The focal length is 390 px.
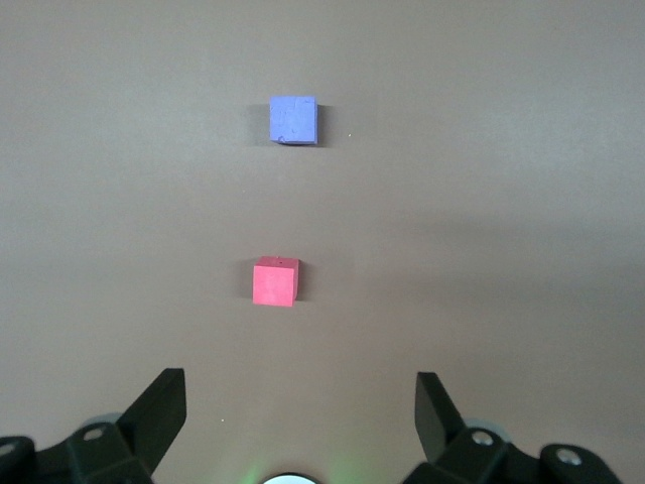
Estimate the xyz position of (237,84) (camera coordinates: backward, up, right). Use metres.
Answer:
(-0.577, 0.240, -0.131)

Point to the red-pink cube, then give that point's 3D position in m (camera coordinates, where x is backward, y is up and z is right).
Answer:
[275, 281], at (-0.577, -0.052, -0.074)

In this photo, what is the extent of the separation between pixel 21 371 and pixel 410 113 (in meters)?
0.793

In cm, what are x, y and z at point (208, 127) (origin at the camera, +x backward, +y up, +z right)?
(-59.1, 18.0, -17.8)

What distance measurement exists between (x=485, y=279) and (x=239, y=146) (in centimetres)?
43.7

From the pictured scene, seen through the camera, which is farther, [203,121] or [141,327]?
[141,327]

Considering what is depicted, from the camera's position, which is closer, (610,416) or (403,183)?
(403,183)

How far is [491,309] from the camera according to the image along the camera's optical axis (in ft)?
2.059

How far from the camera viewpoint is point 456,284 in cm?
62.2

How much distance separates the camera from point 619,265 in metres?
0.605

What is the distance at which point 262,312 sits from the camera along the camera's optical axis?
0.646m

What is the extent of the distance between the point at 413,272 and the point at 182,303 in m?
0.382

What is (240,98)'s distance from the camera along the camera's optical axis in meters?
0.581

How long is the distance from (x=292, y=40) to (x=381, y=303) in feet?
1.374

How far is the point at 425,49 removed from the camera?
0.557m

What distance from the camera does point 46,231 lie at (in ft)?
2.080

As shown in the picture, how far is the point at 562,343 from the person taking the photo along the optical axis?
633mm

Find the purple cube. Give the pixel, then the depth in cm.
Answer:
(293, 120), 52.7 cm

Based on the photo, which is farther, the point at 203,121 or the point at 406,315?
the point at 406,315
